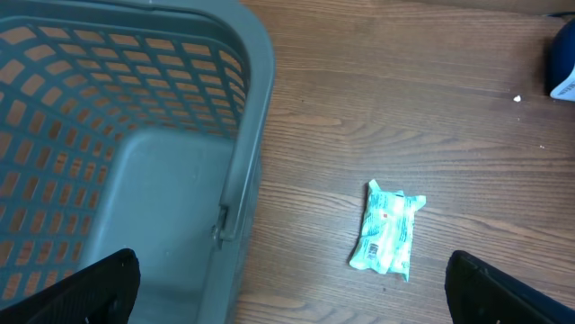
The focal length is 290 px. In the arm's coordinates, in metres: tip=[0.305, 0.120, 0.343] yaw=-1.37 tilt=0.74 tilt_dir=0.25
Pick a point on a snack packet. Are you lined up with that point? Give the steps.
Snack packet: pixel (382, 253)
Spot straight below the gripper: (298, 251)
Offset right in the image ≈ 0.116 m
Offset up in the image ≈ -0.002 m
Image right, in the arm's axes = (cos(yaw), sin(yaw)) = (cos(-1.37), sin(-1.37)) = (0.199, -0.980)
Image up, in the arm's axes = (-sin(yaw), cos(yaw)) = (0.980, 0.199)
Move = offset right × image right + offset up × image up = 0.116 × (0.199, -0.980) + (-0.002) × (0.980, 0.199) = (0.021, -0.114) m
New position = tip + move = (0.305, 0.120) + (0.021, -0.114) = (0.326, 0.006) m
Length of the move = √(0.021² + (-0.114)²) = 0.116 m
Lined up (within 0.02 m)? 0.116 ≥ 0.02, so no
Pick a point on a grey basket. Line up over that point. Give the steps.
Grey basket: pixel (137, 77)
Spot straight below the gripper: (298, 251)
Offset right in the image ≈ -0.174 m
Offset up in the image ≈ 0.180 m
Image right, in the arm's axes = (cos(yaw), sin(yaw)) = (cos(-1.37), sin(-1.37)) = (0.199, -0.980)
Image up, in the arm's axes = (-sin(yaw), cos(yaw)) = (0.980, 0.199)
Move = offset right × image right + offset up × image up = -0.174 × (0.199, -0.980) + 0.180 × (0.980, 0.199) = (0.142, 0.206) m
New position = tip + move = (0.305, 0.120) + (0.142, 0.206) = (0.447, 0.326) m
Length of the move = √(0.142² + 0.206²) = 0.250 m
Already lined up (within 0.02 m)? 0.250 ≥ 0.02, so no
